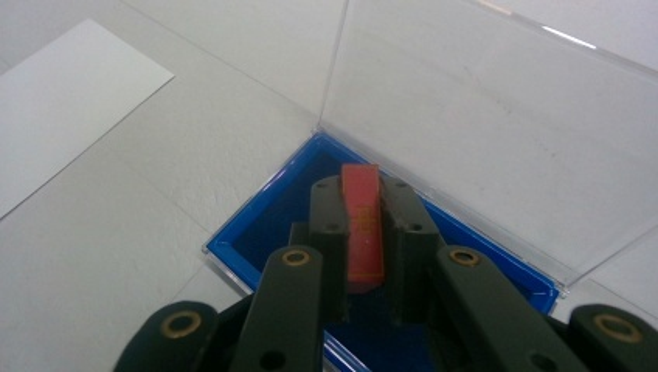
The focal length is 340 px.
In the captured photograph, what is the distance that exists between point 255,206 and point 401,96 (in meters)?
0.114

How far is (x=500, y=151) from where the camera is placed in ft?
0.621

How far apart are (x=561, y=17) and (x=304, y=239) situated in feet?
0.866

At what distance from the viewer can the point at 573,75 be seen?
0.210 meters

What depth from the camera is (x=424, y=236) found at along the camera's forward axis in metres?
0.075

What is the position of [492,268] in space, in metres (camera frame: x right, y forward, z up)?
(0.033, 0.068, -0.017)

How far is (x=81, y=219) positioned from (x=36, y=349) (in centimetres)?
6.4

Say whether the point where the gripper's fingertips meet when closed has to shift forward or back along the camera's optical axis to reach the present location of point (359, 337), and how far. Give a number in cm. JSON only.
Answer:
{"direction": "forward", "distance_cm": 2.4}

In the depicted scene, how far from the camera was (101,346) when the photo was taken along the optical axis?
0.156 meters

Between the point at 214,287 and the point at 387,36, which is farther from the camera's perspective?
the point at 387,36

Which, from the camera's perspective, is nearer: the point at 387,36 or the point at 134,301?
the point at 134,301

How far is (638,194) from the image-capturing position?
174mm

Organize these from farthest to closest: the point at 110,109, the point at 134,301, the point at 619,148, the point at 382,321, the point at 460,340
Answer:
the point at 110,109
the point at 619,148
the point at 134,301
the point at 382,321
the point at 460,340

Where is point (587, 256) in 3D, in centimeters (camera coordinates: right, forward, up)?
(12.5, 16.2, -3.4)

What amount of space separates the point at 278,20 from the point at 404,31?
9.1 centimetres

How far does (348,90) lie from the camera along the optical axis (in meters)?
0.214

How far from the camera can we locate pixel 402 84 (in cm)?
21.4

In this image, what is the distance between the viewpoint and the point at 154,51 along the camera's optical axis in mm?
239

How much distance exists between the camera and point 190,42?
0.241 m

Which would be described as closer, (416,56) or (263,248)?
(263,248)

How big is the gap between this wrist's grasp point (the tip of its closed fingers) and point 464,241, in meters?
0.068

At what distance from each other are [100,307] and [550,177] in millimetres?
240

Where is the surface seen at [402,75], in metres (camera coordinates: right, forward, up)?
(0.048, 0.217, 0.071)

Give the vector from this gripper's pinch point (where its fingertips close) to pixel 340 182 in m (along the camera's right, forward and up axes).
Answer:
(-0.005, -0.004, 0.008)

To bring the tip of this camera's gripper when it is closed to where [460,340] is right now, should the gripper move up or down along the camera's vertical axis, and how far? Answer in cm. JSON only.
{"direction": "down", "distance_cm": 2.1}

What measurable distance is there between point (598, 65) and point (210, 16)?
26.8 cm

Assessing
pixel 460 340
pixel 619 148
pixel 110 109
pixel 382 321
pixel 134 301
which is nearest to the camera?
pixel 460 340
